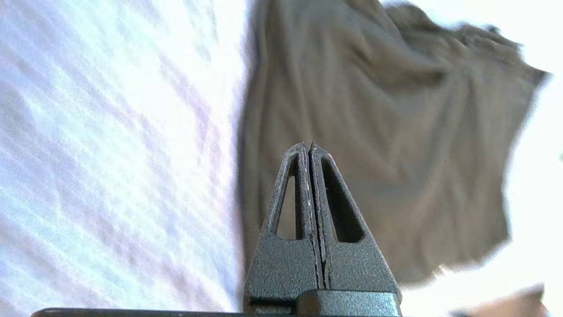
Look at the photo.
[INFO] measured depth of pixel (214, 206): 20 cm
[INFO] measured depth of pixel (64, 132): 15 cm
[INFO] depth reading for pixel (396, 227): 31 cm
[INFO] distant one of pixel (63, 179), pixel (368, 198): Pixel (368, 198)
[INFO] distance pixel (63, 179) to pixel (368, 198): 24 cm
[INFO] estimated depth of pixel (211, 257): 21 cm
